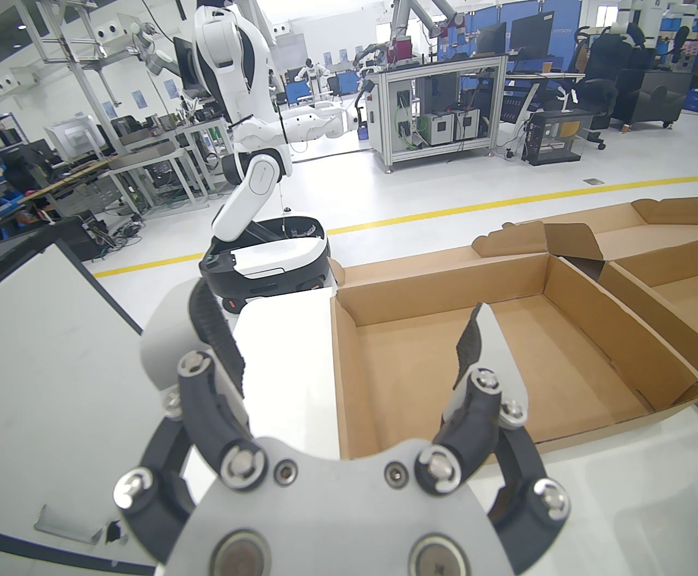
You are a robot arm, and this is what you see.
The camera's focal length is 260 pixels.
whether the spot at pixel (226,77) is farther from the viewer than the spot at pixel (612,263)
=> Yes.
whether the spot at pixel (440,54) is farther from the viewer than the spot at pixel (607,328)
=> Yes.
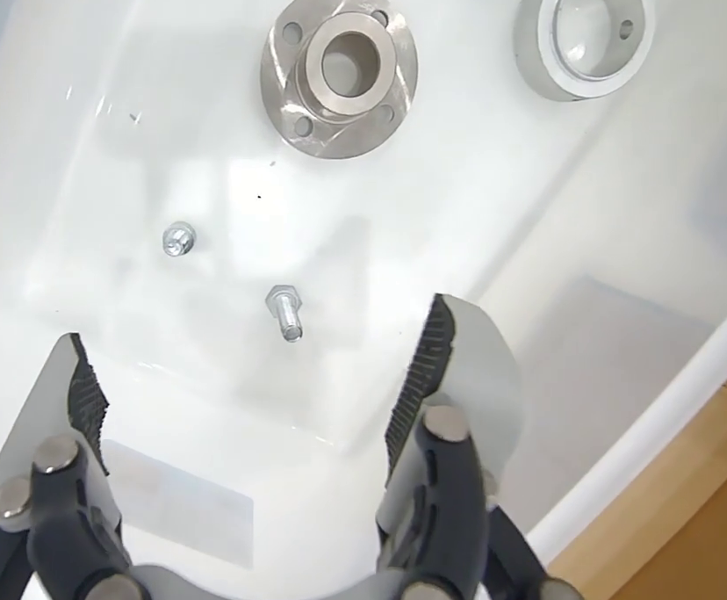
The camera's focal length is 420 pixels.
whether the spot at pixel (290,44) is farther from the viewer than the spot at pixel (83,484)
=> Yes.
whether the spot at pixel (125,10) is farther from the viewer than the spot at pixel (574,300)
=> No.
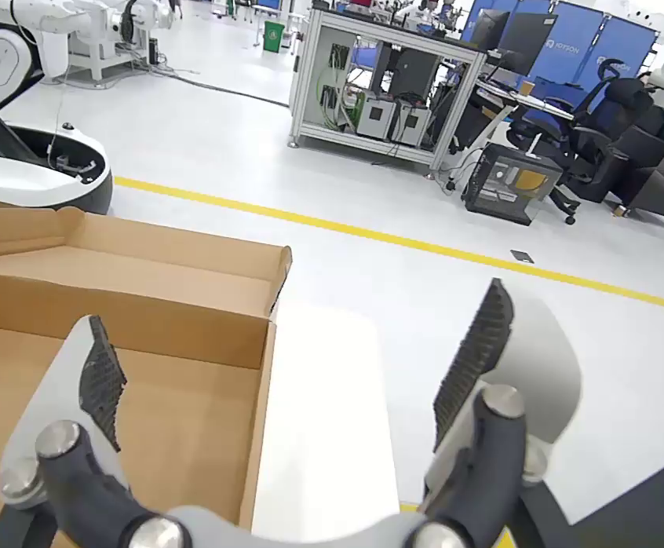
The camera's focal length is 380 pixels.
whether the spot at pixel (89,188) is farther from the viewer than the spot at pixel (225,45)
=> No.
whether the spot at pixel (621,476) is farther from the viewer than the spot at pixel (131,109)
=> No.
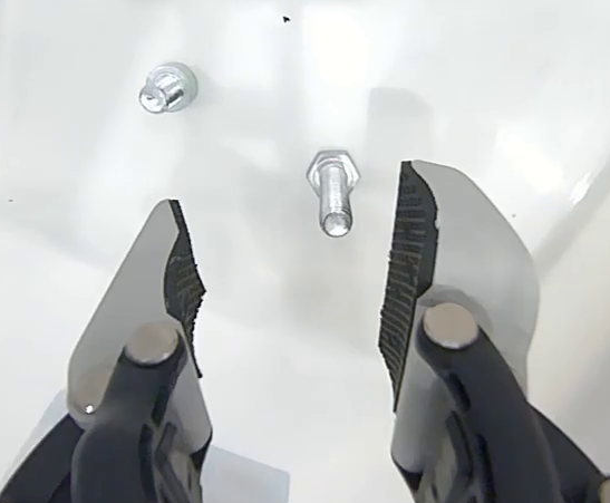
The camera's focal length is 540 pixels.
whether the spot at pixel (384,447) is farther from the viewer than the spot at pixel (126,44)
=> Yes.
whether the spot at pixel (134,225) is farther from the viewer than the spot at pixel (322,404)
=> No.
